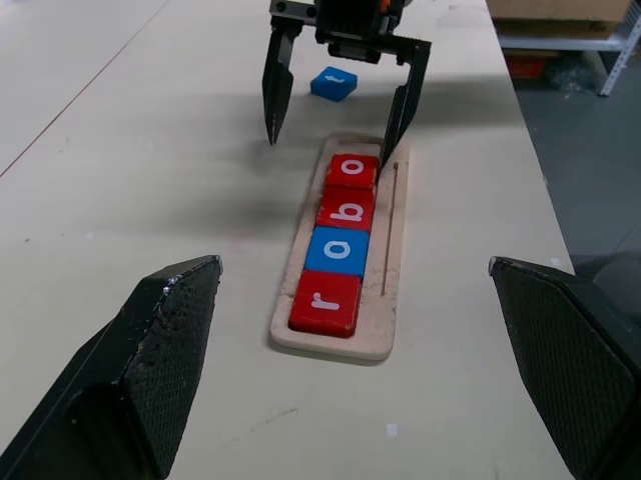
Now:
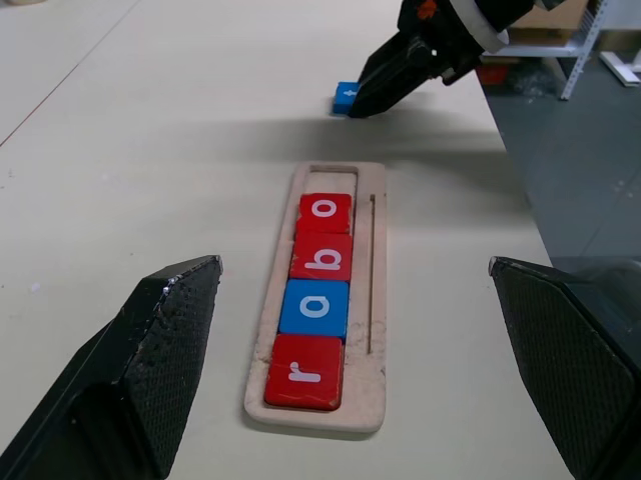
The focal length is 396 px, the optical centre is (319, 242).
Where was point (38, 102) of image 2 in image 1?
[93, 69]
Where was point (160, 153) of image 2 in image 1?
[203, 117]
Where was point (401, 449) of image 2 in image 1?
[405, 374]
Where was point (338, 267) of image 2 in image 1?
[359, 219]
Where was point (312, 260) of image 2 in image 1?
[337, 211]
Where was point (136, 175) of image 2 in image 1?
[181, 135]
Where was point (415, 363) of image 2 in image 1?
[423, 306]
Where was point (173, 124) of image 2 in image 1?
[215, 92]
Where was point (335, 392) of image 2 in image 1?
[350, 318]
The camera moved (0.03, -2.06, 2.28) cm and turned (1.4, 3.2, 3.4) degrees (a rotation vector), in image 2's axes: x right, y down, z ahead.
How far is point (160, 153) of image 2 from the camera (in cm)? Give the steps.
Match in image 1: (203, 117)
Lens distortion: small
Without the rotation = (203, 117) rotated by (-1.4, -3.2, -3.4) degrees = (172, 133)
Shift in y = 133 - 153 = -20 px
Pixels from centre = 133 - 242 = -109 px
Depth = (focal length * move down - pixels from centre * move ahead) / shift = (396 * (-2.06) - (-109) * 2.28) / (-20) = (-815.76 - (-248.52)) / (-20) = -567.24 / (-20) = 28.4 cm
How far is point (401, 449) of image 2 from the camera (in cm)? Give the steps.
Match in image 1: (405, 374)
Lens distortion: small
Without the rotation = (405, 374) rotated by (-1.4, -3.2, -3.4) degrees = (391, 379)
Shift in y = 379 - 449 = -70 px
Pixels from centre = 379 - 242 = 137 px
Depth = (focal length * move down - pixels from centre * move ahead) / shift = (396 * (-2.06) - 137 * 2.28) / (-70) = (-815.76 - 312.36) / (-70) = -1128.12 / (-70) = 16.1 cm
